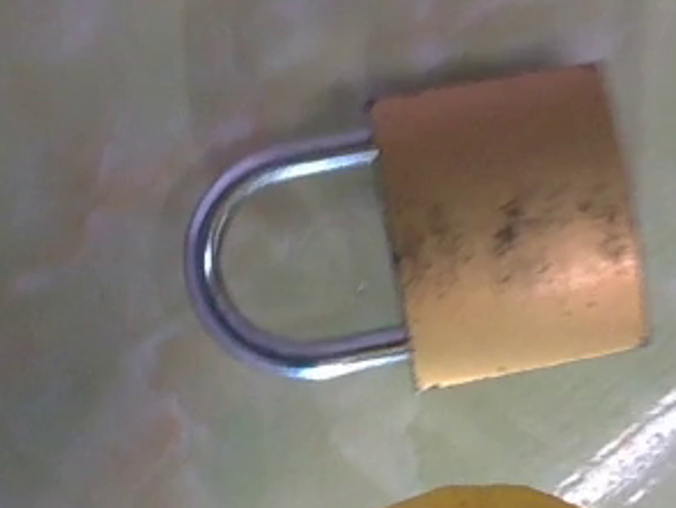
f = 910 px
Question: How wide is the brass padlock near x=507, y=224, so I know how far to open the claw in meters? Write "skip" for anything that's not in the picture.
Answer: 0.047 m.

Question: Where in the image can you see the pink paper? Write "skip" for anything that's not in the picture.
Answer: skip

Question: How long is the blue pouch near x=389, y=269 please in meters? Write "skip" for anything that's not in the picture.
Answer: skip

